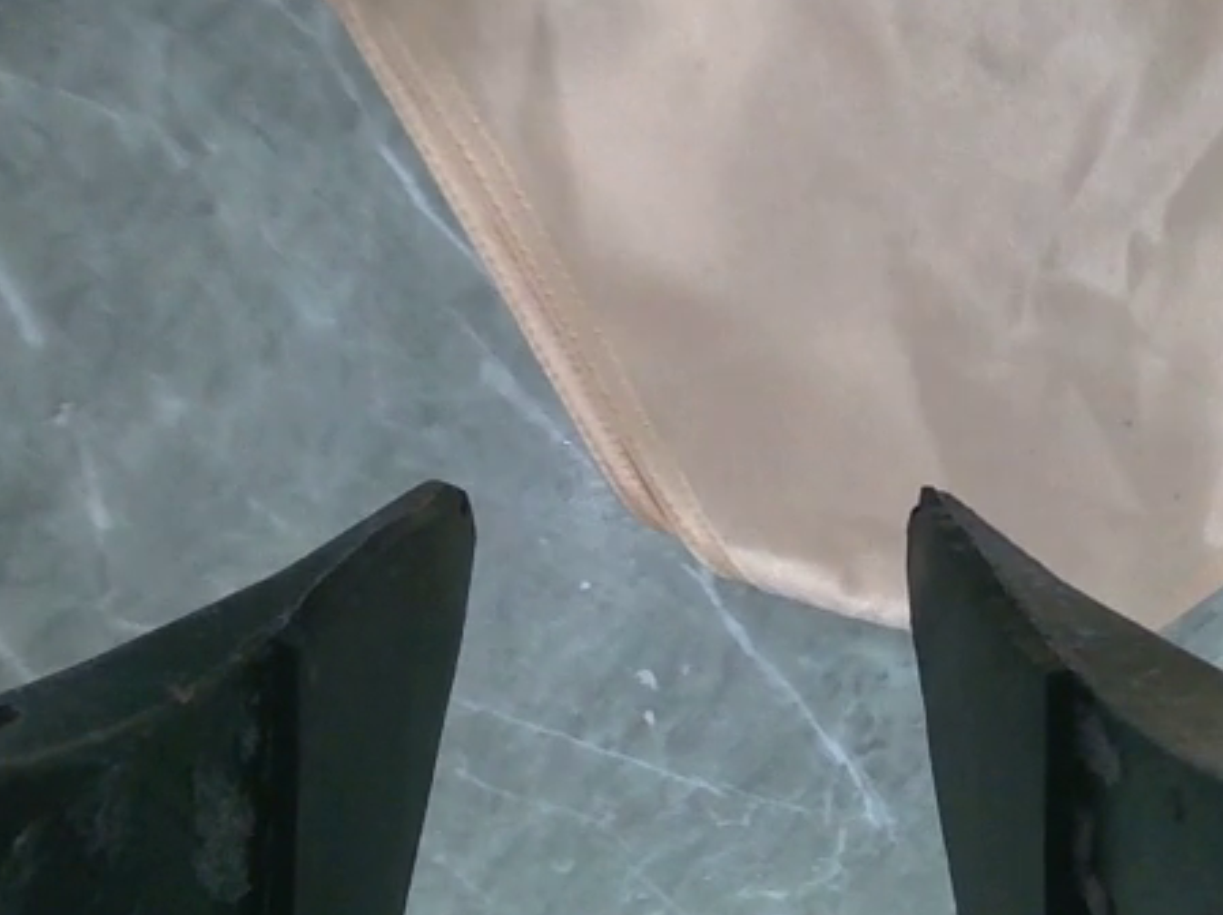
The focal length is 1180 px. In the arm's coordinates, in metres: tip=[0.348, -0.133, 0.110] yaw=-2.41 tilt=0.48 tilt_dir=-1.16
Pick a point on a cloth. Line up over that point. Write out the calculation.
Cloth: pixel (1077, 96)
Spot straight below the gripper: (627, 252)
Error right in the image ≈ 0.093 m
Error up in the image ≈ 0.028 m
Image right, in the arm's axes = (cos(yaw), sin(yaw)) = (cos(-2.41), sin(-2.41)) = (-0.744, -0.668)
Image up, in the arm's axes = (-sin(yaw), cos(yaw)) = (0.668, -0.744)
Move = error right × image right + error up × image up = 0.093 × (-0.744, -0.668) + 0.028 × (0.668, -0.744) = (-0.050, -0.083) m
Target = tip + move = (0.348, -0.133) + (-0.050, -0.083) = (0.298, -0.216) m
Distance to move = √((-0.050)² + (-0.083)²) = 0.097 m
Lined up before the move (within 0.02 m)? 0.097 ≥ 0.02, so no
